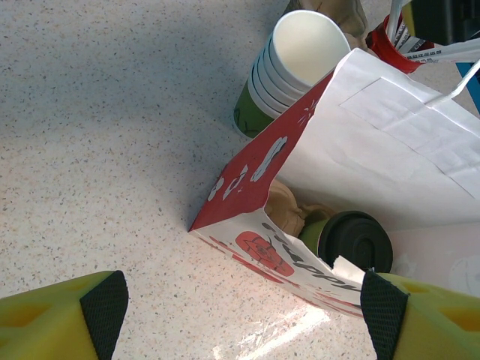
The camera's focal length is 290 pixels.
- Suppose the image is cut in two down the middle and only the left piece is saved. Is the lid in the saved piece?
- No.
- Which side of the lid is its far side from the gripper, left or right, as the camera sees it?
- Right.
